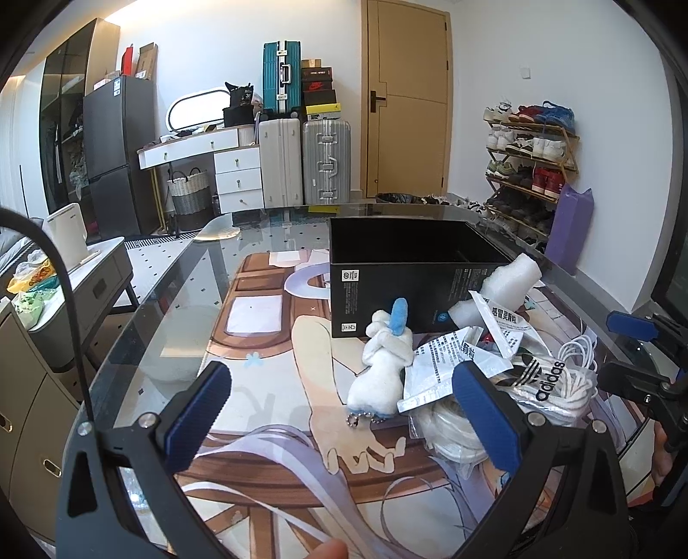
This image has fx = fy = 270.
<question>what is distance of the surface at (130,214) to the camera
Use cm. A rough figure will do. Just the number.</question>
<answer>157</answer>
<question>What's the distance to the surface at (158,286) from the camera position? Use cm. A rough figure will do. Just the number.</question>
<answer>31</answer>
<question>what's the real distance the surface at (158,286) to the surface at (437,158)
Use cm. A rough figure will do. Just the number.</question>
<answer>266</answer>
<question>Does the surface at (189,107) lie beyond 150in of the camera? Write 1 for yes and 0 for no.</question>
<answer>0</answer>
